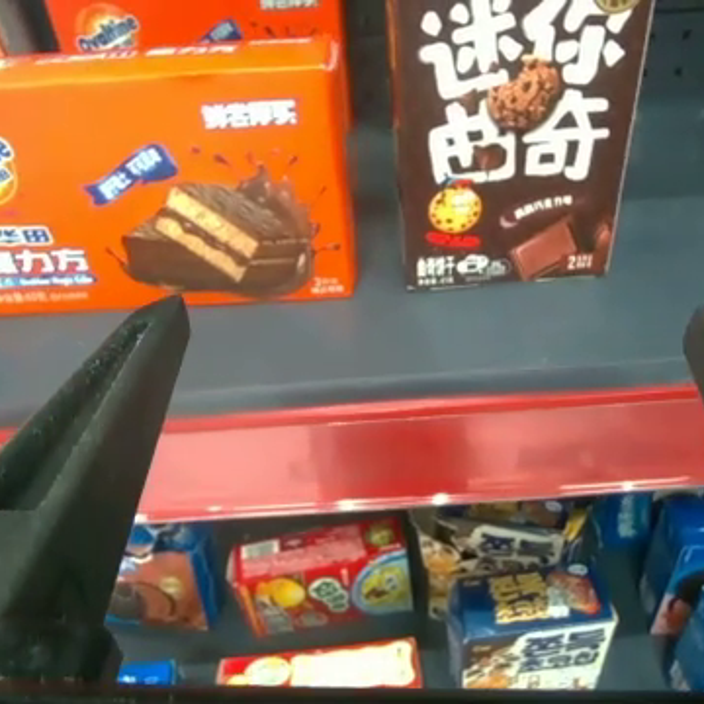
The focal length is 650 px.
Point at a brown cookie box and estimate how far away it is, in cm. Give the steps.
Location: (521, 137)
Edges: (396, 144), (628, 144)
Size in the image = 628 − 396 = 232 px
Physical size ≈ 9.1 cm
Distance = focal length × physical size ÷ size in the image = 650 × 9.1 ÷ 232 = 25.5 cm
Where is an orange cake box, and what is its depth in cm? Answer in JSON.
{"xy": [112, 176], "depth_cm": 25.1}
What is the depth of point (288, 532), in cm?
58.3
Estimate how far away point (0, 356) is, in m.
0.262
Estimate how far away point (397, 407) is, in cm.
23.5
